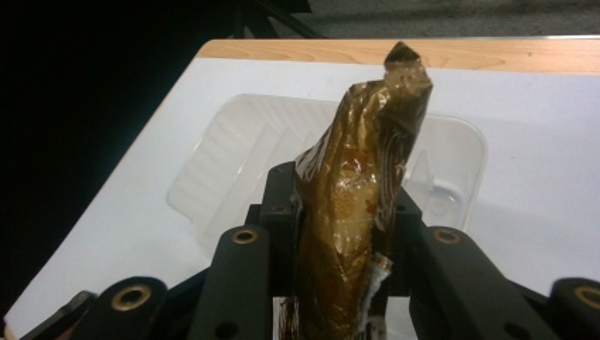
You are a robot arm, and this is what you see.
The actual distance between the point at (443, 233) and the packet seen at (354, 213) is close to 24 millimetres.
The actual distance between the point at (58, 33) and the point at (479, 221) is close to 619 millimetres.
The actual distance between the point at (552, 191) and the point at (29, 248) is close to 653 millimetres.
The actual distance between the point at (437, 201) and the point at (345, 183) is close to 224 millimetres.
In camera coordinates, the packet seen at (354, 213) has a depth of 67 millimetres.
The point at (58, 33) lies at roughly 472 millimetres from the camera.
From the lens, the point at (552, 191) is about 239 millimetres away.
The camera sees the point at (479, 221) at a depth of 251 millimetres.
